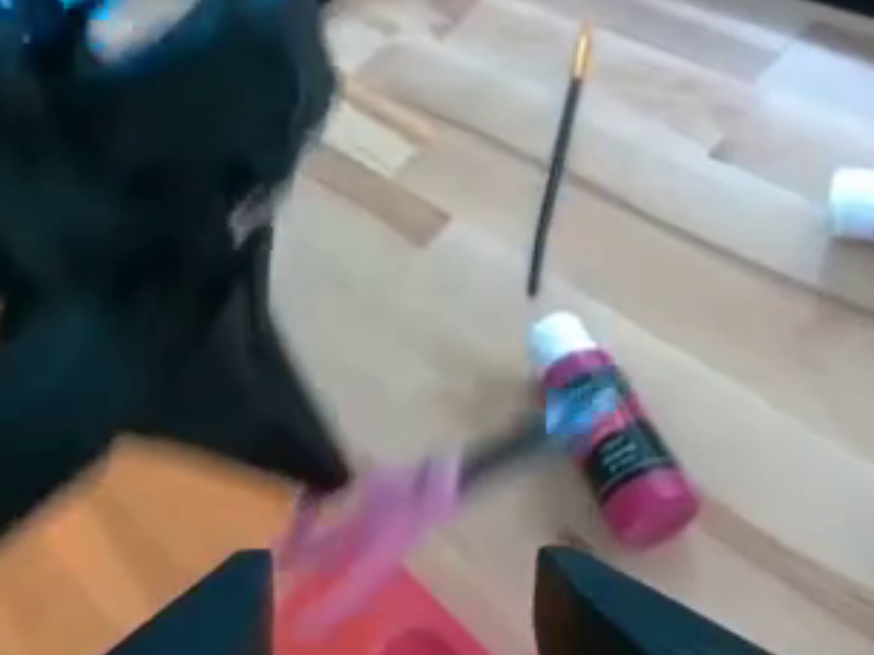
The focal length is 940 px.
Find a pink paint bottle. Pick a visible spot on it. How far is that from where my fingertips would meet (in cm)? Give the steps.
Where the fingertips would meet: pixel (426, 600), depth ≈ 10.9 cm
Pink paint bottle: pixel (642, 486), depth ≈ 33.9 cm
Ahead = object depth - fingertip depth = 33.9 - 10.9 = 23.0 cm
Right of the fingertips ≈ 10.1 cm
Down from the fingertips ≈ -0.2 cm
Total distance = √(ahead² + right² + down²) = √(23.0² + 10.1² + (-0.2)²) = 25.1 cm
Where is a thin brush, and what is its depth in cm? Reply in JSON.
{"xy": [585, 41], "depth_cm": 49.3}
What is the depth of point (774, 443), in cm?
35.9
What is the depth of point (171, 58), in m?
0.212
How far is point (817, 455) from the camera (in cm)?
35.0
